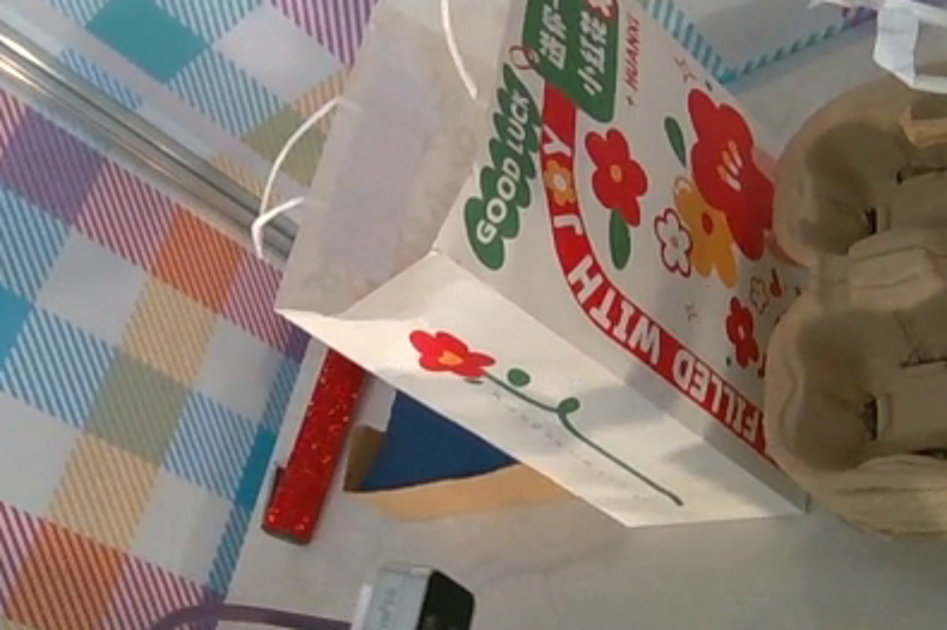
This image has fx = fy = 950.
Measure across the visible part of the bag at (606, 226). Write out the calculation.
Real size: about 22.2 cm
Opposite edges: (482, 436), (701, 67)
Size in the image = sqrt((701 - 482)^2 + (436 - 67)^2) = 429 px
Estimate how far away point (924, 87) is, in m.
0.34
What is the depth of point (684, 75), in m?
0.48
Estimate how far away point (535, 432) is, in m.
0.46
